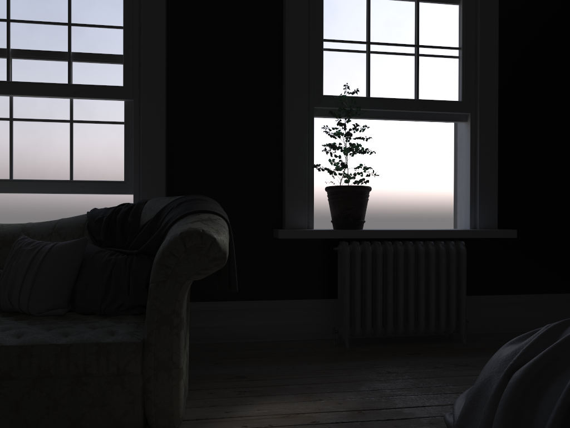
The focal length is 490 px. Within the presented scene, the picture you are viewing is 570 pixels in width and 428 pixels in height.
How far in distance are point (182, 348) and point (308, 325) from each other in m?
1.88

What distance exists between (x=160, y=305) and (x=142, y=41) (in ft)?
7.69

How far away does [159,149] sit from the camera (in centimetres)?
377

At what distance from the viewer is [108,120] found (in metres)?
3.82

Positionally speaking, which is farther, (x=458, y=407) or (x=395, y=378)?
(x=395, y=378)

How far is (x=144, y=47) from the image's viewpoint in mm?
3749

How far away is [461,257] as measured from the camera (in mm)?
3924

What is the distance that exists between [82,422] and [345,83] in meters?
3.10

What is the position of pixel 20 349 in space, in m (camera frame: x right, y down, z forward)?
(-1.18, 0.56, 2.21)

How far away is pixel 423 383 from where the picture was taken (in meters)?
2.99

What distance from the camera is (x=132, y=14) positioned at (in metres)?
3.76

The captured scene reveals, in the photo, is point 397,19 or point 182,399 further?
point 397,19

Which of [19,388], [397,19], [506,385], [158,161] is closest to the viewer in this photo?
[506,385]

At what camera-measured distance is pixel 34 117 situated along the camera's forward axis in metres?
3.73

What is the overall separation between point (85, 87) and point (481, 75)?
322 cm

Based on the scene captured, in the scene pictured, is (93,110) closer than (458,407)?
No

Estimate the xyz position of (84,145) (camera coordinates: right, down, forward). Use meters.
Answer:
(-1.54, -0.60, 3.79)

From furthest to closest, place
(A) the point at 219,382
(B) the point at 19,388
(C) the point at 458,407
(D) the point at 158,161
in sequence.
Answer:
(D) the point at 158,161 → (A) the point at 219,382 → (B) the point at 19,388 → (C) the point at 458,407

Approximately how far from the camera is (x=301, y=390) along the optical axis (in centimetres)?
284

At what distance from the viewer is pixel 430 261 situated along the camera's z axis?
12.8 ft

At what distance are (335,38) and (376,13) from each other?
0.42 metres

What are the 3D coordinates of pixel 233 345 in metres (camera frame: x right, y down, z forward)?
(-0.40, 0.95, 3.86)

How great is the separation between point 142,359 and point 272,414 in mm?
710
